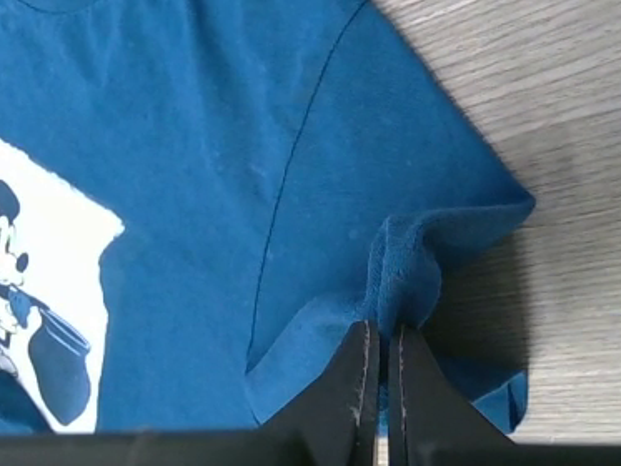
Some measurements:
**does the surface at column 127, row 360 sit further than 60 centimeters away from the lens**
no

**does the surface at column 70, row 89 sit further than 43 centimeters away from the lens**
no

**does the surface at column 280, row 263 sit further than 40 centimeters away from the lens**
no

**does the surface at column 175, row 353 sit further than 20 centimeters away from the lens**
yes

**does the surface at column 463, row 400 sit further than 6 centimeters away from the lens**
yes

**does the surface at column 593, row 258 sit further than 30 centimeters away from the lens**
no

